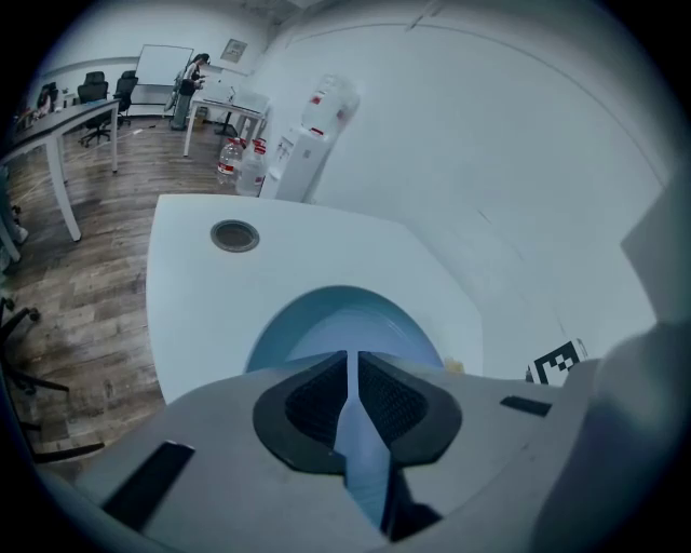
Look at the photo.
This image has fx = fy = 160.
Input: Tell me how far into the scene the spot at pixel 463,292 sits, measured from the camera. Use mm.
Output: 684 mm or so.
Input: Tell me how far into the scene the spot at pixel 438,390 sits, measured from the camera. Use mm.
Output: 52 mm or so.
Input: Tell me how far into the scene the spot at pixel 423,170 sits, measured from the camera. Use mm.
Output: 740 mm or so.
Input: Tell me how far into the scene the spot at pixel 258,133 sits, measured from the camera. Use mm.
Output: 1768 mm or so.
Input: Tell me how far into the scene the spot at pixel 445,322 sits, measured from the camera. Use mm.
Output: 372 mm or so.
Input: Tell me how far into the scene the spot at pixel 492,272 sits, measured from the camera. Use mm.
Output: 626 mm or so.
